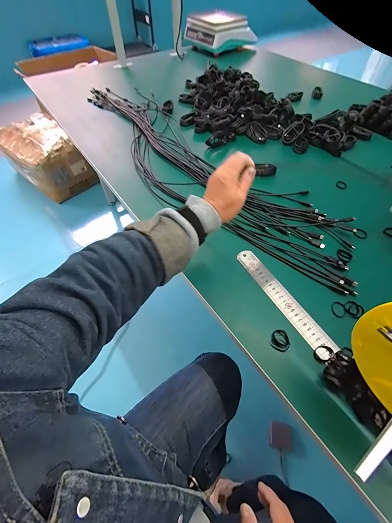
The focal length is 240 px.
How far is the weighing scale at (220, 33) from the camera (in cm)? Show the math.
Opposite edges: (183, 37), (250, 28)
Actual size ≈ 38.7 cm
Size in the image = sqrt((250 - 183)^2 + (37 - 28)^2) = 68 px
Depth = focal length * actual size / size in the image = 240 * 38.7 / 68 = 136.6 cm
